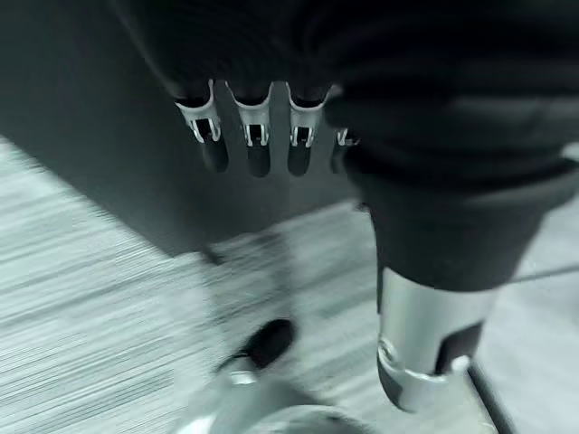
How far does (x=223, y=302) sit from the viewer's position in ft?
2.116

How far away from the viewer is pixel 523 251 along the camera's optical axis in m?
0.078

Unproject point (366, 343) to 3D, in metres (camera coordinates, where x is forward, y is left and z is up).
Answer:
(0.646, -0.164, -0.252)

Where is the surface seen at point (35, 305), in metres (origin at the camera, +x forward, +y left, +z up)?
(0.621, 0.570, -0.159)

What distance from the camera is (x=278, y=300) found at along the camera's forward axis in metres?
0.653

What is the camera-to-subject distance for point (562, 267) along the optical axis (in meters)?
0.391

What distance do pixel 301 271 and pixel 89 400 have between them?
1.672 ft

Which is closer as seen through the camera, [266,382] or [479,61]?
[479,61]

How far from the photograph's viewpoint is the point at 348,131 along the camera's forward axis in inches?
3.35

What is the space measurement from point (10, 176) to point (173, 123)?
833 mm

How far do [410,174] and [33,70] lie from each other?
0.180 metres

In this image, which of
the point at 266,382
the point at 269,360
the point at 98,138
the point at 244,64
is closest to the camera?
the point at 244,64

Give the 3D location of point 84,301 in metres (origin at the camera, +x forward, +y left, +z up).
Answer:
(0.630, 0.467, -0.152)

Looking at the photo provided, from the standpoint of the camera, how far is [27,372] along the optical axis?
0.580m

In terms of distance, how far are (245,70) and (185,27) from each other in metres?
0.015

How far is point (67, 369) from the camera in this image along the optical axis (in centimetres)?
58.7

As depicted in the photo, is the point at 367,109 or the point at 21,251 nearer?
the point at 367,109

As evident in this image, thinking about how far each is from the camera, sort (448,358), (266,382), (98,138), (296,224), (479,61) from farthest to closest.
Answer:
(296,224) > (266,382) > (98,138) > (448,358) > (479,61)

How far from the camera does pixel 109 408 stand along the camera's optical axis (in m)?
0.571

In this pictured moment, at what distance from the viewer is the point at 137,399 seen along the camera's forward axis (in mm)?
580

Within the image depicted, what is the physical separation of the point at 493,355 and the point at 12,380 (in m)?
0.980

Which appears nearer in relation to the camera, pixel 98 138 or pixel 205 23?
pixel 205 23
